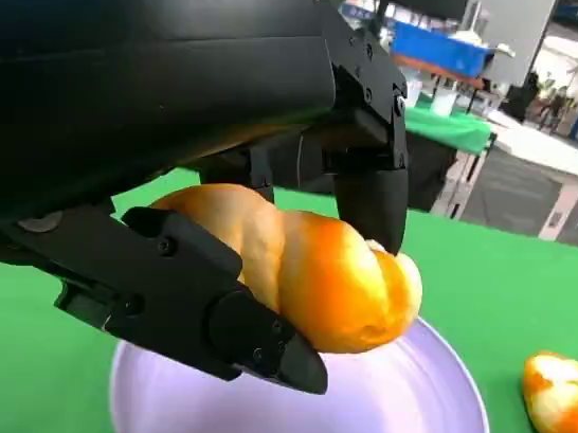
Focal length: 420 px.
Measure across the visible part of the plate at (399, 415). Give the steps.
Actual size ≈ 18.8 cm
Edge pixels: (111, 399), (481, 399)
Size in pixels = 481 − 111 = 370 px
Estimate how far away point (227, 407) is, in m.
0.21
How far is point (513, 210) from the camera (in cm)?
325.2
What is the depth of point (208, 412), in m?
0.21
